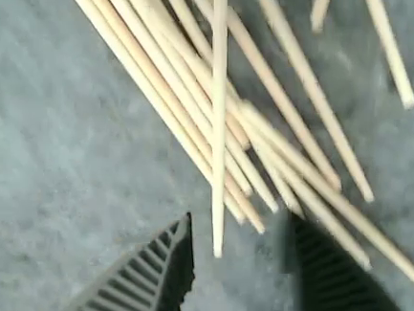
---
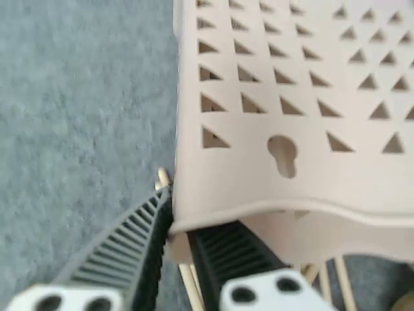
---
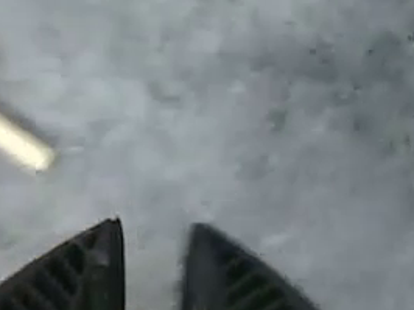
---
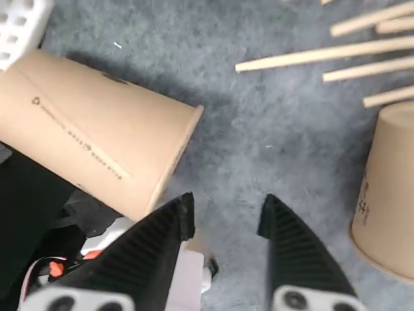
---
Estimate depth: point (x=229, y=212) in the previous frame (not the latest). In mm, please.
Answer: Around 187 mm.
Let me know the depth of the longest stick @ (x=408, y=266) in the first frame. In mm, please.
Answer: Maybe 215 mm.
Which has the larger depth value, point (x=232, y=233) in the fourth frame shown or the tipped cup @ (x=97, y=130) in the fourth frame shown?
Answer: That's point (x=232, y=233) in the fourth frame shown.
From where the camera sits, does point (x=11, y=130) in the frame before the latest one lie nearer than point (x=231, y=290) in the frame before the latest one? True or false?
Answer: False.
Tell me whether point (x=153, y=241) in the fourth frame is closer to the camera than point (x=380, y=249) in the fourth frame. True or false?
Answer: True.
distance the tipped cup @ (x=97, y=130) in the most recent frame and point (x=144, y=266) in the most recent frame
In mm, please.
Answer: I get 77 mm.
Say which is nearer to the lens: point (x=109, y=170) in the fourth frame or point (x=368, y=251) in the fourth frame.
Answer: It's point (x=109, y=170) in the fourth frame.
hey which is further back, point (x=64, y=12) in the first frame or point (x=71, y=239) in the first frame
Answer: Looks like point (x=71, y=239) in the first frame.
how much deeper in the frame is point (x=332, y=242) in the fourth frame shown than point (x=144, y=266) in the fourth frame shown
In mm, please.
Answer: That's about 155 mm.
